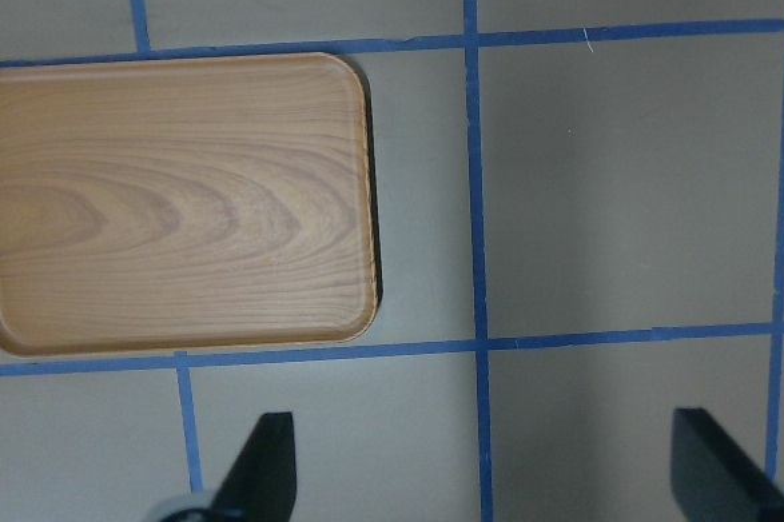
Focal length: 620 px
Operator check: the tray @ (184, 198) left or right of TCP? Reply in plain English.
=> My answer: left.
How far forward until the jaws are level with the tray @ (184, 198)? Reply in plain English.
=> About 32.2 cm.
